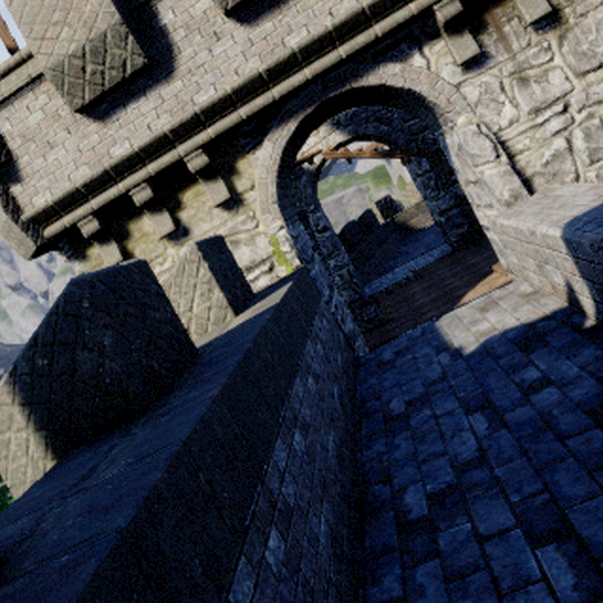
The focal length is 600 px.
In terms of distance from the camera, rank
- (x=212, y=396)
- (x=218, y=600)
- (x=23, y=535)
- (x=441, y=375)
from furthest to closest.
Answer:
1. (x=441, y=375)
2. (x=212, y=396)
3. (x=23, y=535)
4. (x=218, y=600)

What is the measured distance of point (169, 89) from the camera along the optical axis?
8.55 m

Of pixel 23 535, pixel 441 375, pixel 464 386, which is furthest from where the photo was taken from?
pixel 441 375

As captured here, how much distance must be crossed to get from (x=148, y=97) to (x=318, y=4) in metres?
2.70

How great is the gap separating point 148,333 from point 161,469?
213 cm

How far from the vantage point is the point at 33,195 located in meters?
8.99

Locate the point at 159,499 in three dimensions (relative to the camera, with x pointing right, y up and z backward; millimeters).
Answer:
(-544, -748, -2259)

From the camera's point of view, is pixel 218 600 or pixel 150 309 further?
pixel 150 309

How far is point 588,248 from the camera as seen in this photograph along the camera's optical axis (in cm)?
528

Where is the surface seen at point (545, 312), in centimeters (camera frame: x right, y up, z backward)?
(280, -13, -732)

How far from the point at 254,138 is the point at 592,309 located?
17.2ft

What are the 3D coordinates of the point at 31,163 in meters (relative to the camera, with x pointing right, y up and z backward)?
(-4.16, 2.12, -8.91)

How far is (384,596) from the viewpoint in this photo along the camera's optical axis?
3836 mm

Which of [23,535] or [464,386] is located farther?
[464,386]

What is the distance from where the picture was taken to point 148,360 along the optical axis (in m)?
4.20

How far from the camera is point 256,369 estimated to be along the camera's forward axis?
13.9ft

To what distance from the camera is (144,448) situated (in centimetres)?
288

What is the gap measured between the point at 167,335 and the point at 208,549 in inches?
98.0

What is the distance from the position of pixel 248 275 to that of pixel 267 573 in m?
6.83

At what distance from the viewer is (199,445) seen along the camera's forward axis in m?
2.81

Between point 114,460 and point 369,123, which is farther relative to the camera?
point 369,123

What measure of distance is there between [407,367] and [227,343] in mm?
3519

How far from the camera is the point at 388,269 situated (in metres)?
20.5
